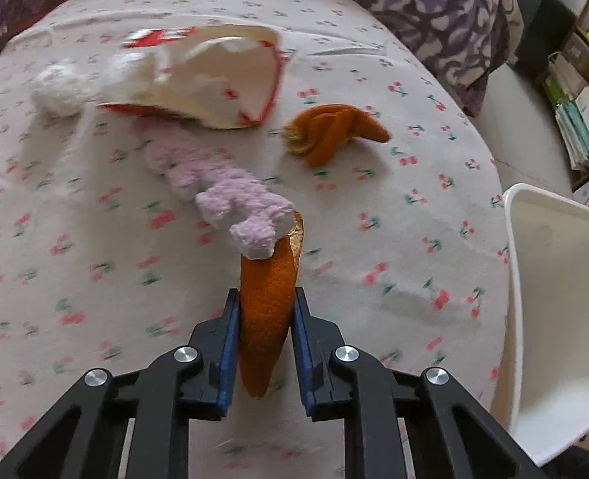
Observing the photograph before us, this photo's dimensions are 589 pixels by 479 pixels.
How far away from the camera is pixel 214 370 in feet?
0.245

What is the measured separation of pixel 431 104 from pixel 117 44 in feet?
0.921

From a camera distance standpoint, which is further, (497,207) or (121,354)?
(497,207)

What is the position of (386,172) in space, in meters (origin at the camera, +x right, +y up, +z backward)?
(0.057, 0.040, -0.171)

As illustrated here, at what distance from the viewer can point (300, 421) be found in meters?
0.120

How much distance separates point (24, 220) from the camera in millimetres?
134

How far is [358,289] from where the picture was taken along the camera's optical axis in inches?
5.70

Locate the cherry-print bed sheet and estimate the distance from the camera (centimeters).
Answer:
(32, 273), 12.4 centimeters

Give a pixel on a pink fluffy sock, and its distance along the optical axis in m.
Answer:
(219,196), 0.132 m

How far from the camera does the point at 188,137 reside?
15.6 cm

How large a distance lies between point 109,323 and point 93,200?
0.074 metres

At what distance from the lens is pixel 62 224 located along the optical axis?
13.8 centimetres

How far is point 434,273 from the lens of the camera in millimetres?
151

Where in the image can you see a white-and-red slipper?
(200, 76)

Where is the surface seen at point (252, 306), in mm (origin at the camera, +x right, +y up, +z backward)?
(-15, -25, -106)

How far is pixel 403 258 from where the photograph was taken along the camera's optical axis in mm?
152

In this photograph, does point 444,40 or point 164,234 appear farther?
point 444,40

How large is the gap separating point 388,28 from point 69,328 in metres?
0.484

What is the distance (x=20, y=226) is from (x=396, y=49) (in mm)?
343

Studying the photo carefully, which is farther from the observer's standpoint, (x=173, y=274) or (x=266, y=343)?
(x=173, y=274)
